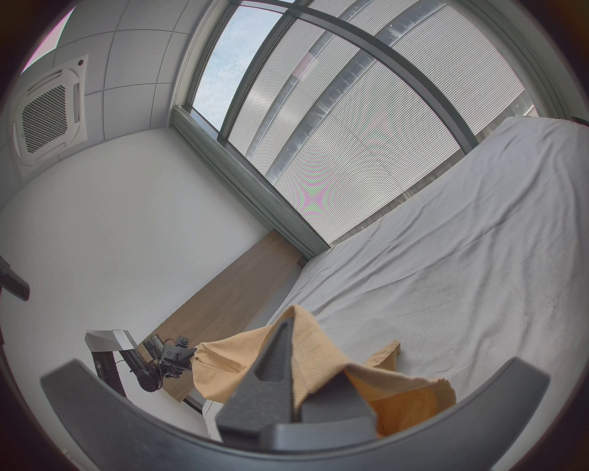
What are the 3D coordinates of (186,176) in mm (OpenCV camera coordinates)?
(-1108, -607, 1383)

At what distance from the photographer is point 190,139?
1503 mm

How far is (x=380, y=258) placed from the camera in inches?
25.45

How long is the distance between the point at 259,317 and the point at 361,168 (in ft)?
4.333

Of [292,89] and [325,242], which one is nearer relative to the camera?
[292,89]

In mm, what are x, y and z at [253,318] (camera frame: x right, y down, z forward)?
(-286, 575, 1022)

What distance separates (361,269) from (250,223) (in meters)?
1.174

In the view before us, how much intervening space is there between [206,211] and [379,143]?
1512mm

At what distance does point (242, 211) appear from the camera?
1577mm

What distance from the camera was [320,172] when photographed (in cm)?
125.3

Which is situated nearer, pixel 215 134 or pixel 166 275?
pixel 166 275

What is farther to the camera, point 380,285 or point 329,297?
point 329,297

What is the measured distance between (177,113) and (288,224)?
1993 mm

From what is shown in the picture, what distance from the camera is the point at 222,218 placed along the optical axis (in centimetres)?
139.6

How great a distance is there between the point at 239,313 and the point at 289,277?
0.533 m

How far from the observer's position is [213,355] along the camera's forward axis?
217mm

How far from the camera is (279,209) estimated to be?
4.695 ft

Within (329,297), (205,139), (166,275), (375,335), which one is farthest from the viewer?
(205,139)

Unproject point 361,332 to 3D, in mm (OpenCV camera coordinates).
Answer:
(200, 285, 407)

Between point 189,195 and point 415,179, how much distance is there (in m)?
1.882

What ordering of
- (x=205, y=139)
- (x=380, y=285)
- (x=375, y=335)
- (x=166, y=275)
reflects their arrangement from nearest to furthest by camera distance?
1. (x=375, y=335)
2. (x=380, y=285)
3. (x=166, y=275)
4. (x=205, y=139)

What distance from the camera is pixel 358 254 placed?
2.814 ft

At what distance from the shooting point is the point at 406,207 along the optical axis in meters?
0.811
